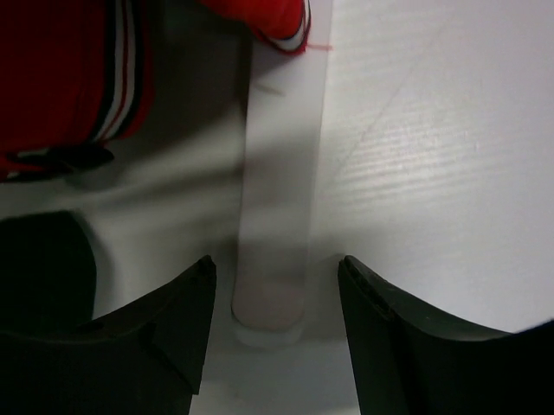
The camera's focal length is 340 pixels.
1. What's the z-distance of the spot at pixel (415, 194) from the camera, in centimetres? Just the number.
14.4
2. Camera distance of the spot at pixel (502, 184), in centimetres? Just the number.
14.1
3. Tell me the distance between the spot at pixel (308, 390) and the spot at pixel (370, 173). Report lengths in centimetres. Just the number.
10.2
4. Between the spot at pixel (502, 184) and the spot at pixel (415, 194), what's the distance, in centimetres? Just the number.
3.6
